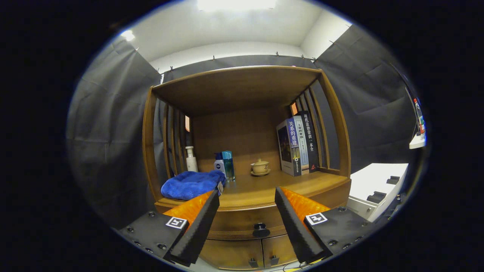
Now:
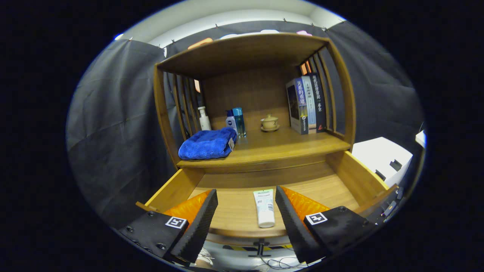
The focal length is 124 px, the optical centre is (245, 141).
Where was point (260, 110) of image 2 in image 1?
[250, 154]
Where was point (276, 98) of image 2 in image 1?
[267, 141]
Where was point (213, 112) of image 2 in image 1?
[201, 153]
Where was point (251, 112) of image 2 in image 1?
[241, 156]
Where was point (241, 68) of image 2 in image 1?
[233, 109]
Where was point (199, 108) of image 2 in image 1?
[187, 148]
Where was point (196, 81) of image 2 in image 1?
[186, 117]
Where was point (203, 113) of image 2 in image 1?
[190, 153]
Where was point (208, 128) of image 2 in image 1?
[194, 170]
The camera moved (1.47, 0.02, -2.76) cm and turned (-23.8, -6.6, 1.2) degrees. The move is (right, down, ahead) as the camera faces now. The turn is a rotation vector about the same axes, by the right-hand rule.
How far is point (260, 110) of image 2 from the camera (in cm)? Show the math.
Match in image 1: (250, 154)
Lens distortion: too large to triangulate
Depth ≈ 61.1 cm
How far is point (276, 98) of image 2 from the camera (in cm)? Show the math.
Match in image 1: (267, 141)
Lens distortion: too large to triangulate
Depth ≈ 57.9 cm
